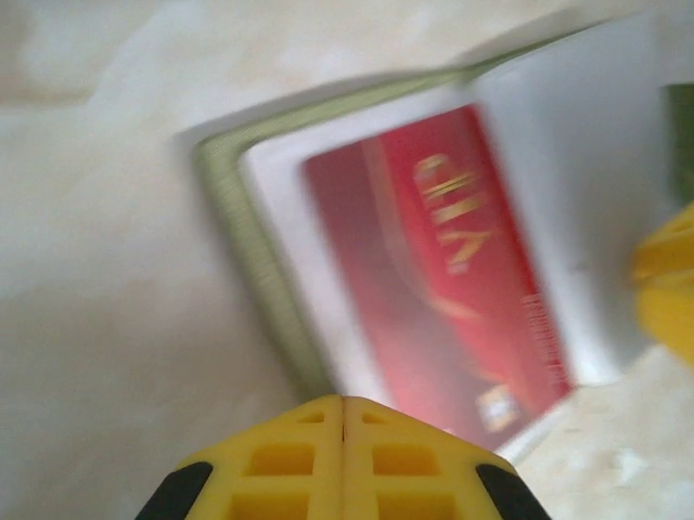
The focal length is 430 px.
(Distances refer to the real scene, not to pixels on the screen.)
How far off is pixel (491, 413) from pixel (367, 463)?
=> 58 millimetres.
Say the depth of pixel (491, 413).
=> 110 millimetres.
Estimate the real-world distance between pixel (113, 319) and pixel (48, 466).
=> 30 millimetres.
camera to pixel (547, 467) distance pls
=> 131 millimetres.
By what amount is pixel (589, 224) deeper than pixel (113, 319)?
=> 37 millimetres.
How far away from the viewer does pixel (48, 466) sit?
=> 82 millimetres.
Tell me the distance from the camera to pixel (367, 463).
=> 64 millimetres.
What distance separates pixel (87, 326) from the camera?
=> 86 millimetres.
